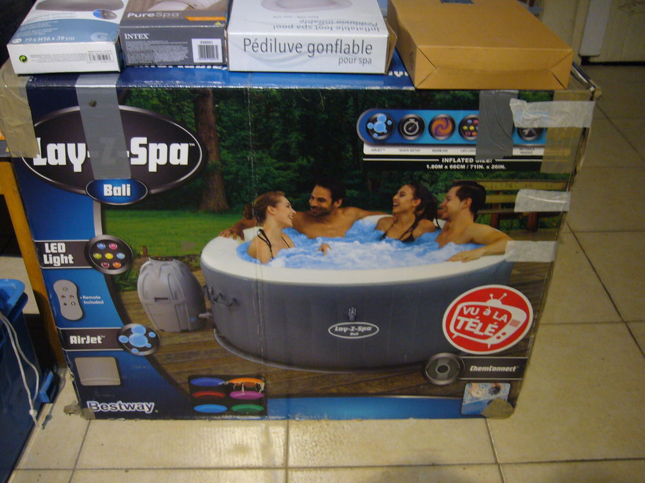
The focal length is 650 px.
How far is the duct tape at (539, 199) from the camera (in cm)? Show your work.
Edge pixels: (515, 200), (570, 200)
True size ≈ 7.4 cm
Size in pixels = 570 - 515 = 55 px
Distance = focal length · true size / size in pixels = 650 · 7.4 / 55 = 87.5 cm
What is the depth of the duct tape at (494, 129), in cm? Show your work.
Edge pixels: (499, 90), (494, 159)
True size ≈ 8.7 cm
Size in pixels = √((499 - 494)² + (159 - 90)²) = 69 px
Distance = focal length · true size / size in pixels = 650 · 8.7 / 69 = 82.0 cm
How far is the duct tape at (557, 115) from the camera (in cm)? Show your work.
Edge pixels: (511, 112), (593, 115)
True size ≈ 10.1 cm
Size in pixels = √((593 - 511)² + (115 - 112)²) = 82 px
Distance = focal length · true size / size in pixels = 650 · 10.1 / 82 = 80.1 cm
